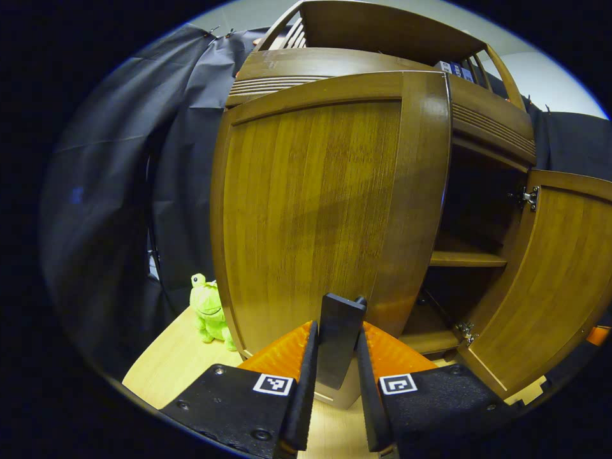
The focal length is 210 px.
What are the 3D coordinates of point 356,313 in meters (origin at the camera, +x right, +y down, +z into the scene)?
(0.027, 0.055, 0.105)

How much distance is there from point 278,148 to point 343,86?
67 mm

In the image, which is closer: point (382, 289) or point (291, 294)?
point (382, 289)

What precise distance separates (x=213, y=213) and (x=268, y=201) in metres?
0.07

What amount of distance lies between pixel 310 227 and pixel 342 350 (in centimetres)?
9.8

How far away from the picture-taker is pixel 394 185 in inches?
3.63

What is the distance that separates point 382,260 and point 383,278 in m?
0.01

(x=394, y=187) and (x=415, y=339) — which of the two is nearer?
(x=394, y=187)

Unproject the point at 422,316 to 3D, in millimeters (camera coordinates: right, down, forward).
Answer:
(248, 218, 354)

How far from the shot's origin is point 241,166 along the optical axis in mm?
155

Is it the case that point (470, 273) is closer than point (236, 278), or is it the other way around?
point (236, 278)

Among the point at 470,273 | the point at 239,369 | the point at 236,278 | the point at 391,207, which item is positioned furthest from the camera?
the point at 470,273

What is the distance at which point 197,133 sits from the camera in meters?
0.55

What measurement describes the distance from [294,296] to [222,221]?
101mm

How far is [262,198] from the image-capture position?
0.15 metres

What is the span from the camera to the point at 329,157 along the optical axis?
0.383ft

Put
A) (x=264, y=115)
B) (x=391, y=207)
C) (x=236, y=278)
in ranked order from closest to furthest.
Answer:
(x=391, y=207), (x=264, y=115), (x=236, y=278)

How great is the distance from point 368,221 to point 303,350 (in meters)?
0.09

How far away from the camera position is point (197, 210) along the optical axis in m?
0.63

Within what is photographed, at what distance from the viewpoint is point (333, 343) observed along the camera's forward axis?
116 millimetres

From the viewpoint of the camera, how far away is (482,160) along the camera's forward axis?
18.3 cm

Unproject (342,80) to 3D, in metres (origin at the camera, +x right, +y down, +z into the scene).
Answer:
(0.018, -0.109, 0.096)

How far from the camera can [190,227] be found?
25.01 inches
